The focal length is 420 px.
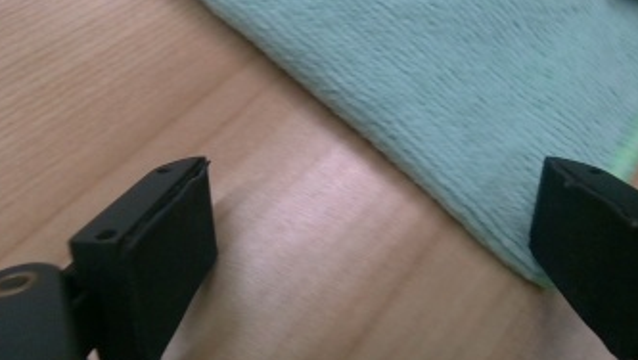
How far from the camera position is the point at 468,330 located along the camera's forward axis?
0.310 feet

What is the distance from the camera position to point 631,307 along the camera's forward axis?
61 millimetres

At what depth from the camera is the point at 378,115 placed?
114mm

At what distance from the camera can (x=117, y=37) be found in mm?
131

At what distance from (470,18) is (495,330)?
0.276 ft

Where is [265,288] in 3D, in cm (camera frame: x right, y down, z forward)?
(-1.3, 2.6, 9.9)

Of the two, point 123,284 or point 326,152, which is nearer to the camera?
point 123,284

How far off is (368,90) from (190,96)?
2.00 inches

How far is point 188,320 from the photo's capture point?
9.6cm

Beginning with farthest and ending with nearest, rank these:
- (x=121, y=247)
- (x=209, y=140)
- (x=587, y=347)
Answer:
(x=209, y=140) → (x=587, y=347) → (x=121, y=247)

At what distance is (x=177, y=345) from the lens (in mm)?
94

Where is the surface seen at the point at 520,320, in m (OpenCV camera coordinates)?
(0.048, 0.034, 0.095)

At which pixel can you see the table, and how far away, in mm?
(73, 81), 124 mm

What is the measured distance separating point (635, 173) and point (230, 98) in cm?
11.4

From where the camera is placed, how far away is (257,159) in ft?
0.372

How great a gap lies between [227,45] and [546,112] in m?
0.093

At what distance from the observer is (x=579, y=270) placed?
0.073 meters

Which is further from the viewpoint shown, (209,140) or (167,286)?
(209,140)
